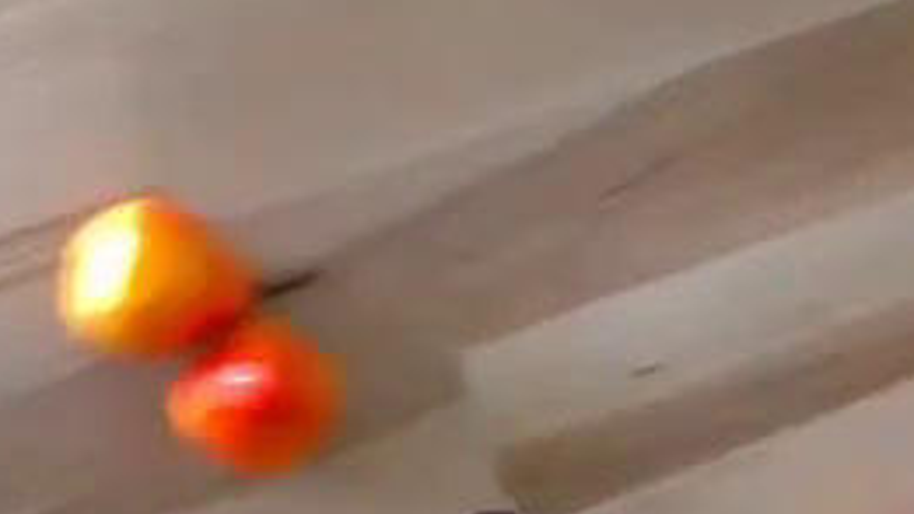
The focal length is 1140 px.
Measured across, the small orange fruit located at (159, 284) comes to 32 mm.
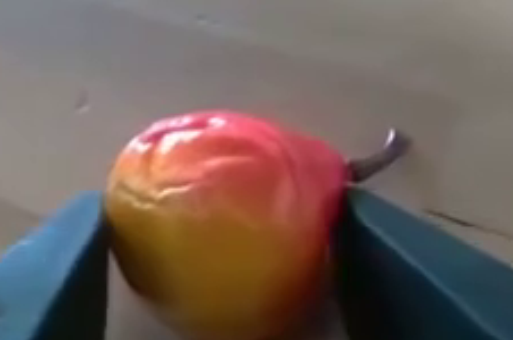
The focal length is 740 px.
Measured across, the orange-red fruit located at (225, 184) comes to 29 mm.
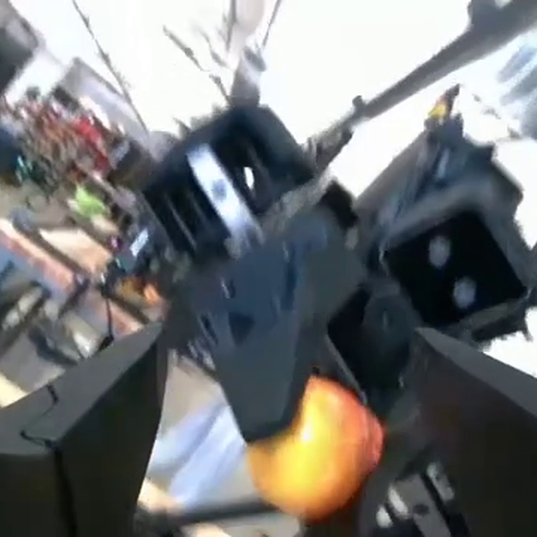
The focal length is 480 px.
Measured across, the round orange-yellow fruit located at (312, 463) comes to 33 mm.
